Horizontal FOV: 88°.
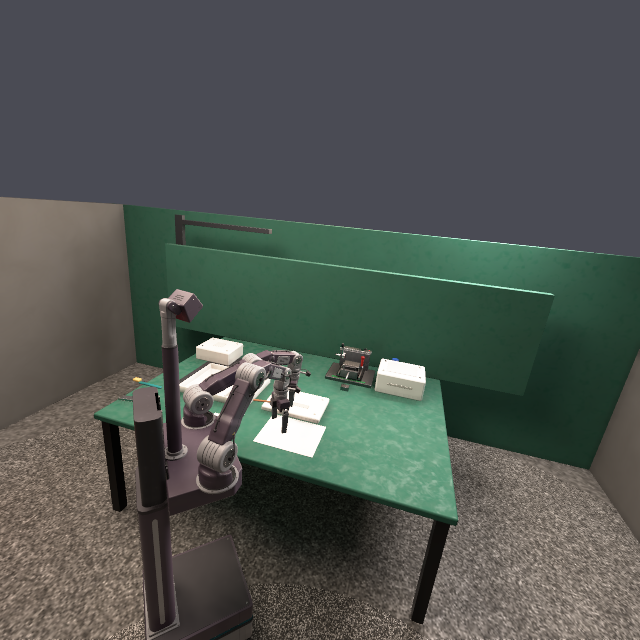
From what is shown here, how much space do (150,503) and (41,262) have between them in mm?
2705

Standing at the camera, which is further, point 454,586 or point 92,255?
point 92,255

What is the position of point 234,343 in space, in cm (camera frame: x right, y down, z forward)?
(-71.7, 19.7, 279.1)

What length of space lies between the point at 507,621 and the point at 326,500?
1.17 metres

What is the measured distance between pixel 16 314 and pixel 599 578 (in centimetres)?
455.4

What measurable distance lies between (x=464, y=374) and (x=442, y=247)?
3.479ft

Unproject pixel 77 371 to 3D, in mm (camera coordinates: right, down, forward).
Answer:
(-2446, 519, 3355)

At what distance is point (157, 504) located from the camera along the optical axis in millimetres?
1200

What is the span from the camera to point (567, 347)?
273.5cm

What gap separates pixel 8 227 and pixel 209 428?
8.338 ft

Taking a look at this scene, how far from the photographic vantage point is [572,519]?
242.3cm

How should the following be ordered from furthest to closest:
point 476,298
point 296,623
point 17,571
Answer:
1. point 476,298
2. point 17,571
3. point 296,623

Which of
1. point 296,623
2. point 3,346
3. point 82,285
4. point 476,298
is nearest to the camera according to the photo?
point 296,623

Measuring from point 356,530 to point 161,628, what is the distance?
1209 millimetres

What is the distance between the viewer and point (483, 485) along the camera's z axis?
8.739 feet

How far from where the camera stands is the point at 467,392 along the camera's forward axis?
3.07 m

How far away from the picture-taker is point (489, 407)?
10.000 ft

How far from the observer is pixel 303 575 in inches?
74.09

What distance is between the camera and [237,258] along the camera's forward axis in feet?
9.65

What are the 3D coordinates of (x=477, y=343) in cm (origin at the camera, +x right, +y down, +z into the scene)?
(121.9, 18.2, 257.5)

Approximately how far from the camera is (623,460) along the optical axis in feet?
8.40

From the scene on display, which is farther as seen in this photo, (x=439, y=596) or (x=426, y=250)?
(x=426, y=250)

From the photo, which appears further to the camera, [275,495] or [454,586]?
[275,495]
